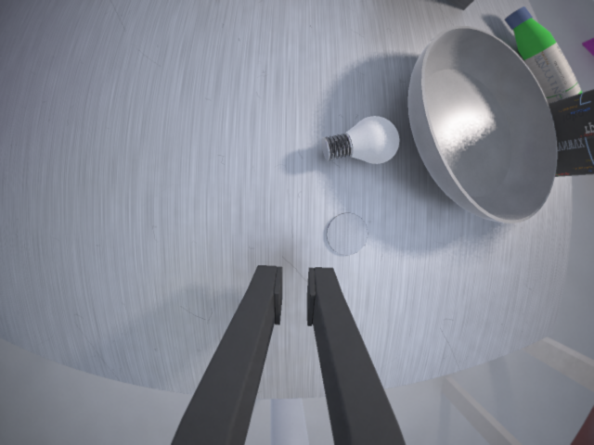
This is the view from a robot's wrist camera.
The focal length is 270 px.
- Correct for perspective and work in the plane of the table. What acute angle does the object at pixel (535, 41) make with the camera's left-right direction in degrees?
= 55
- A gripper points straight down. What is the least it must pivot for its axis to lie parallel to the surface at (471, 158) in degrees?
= 90
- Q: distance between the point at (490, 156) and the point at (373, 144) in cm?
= 10.9
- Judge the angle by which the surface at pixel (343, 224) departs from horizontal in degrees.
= 0
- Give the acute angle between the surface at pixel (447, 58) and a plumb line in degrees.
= 38
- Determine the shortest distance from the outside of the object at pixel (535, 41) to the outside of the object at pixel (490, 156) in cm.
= 6.4
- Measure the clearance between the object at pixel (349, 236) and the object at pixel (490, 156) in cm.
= 5.0
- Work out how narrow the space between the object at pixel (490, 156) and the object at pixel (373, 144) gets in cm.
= 0.9
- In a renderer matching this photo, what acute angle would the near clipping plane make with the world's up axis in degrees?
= 84
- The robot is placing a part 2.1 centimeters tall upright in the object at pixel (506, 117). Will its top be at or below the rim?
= Yes
